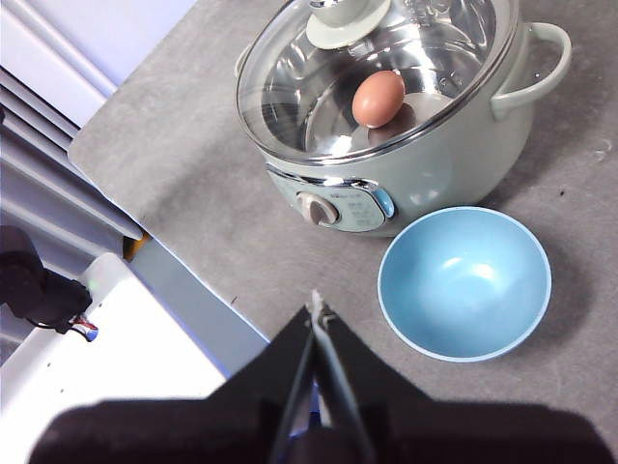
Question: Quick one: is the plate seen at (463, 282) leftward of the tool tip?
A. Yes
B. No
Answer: B

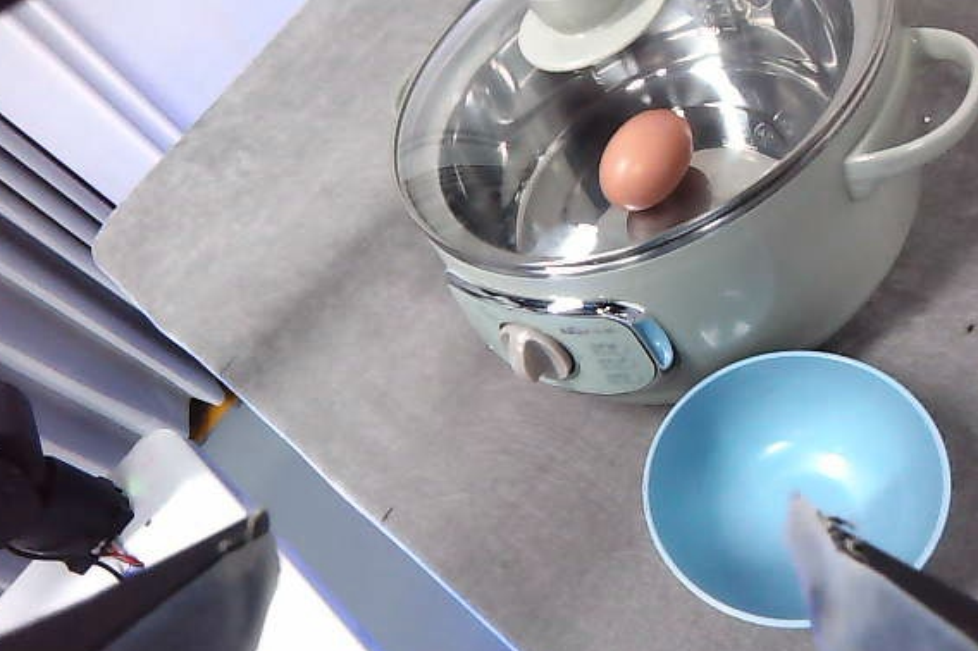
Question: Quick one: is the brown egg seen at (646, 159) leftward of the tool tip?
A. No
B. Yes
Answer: A

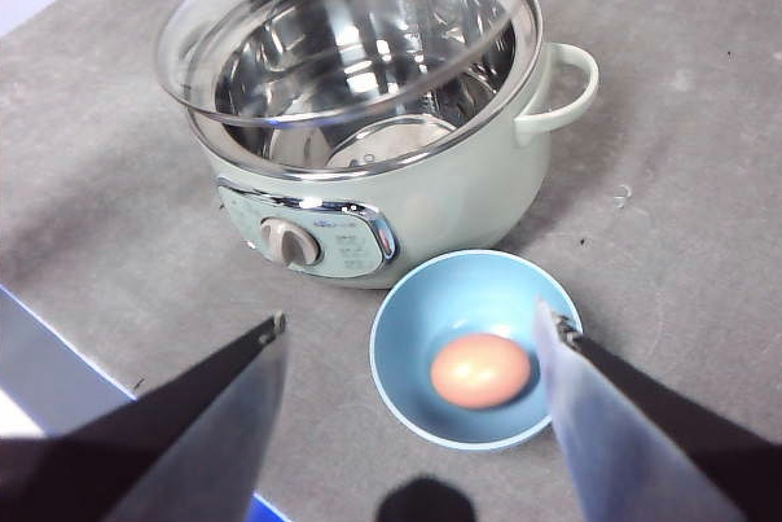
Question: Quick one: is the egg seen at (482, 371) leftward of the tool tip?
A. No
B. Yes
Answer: A

